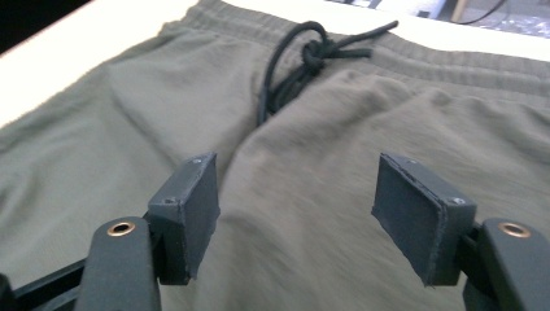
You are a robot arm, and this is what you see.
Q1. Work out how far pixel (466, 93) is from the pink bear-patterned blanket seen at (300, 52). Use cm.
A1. no pink bear-patterned blanket visible

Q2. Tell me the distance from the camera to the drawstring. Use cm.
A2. 24.0

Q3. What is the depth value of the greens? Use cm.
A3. no greens in this image

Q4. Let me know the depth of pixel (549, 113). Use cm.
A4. 18.0

